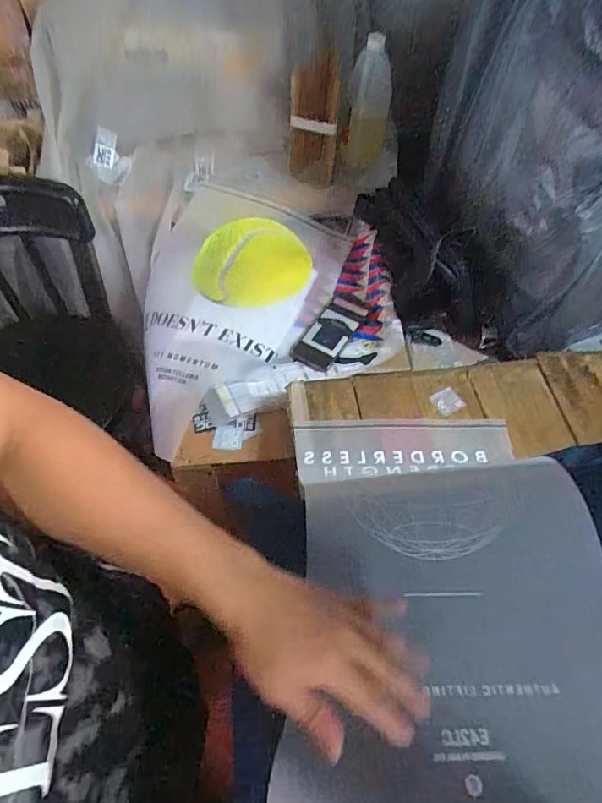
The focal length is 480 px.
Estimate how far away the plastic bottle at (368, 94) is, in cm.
89.3
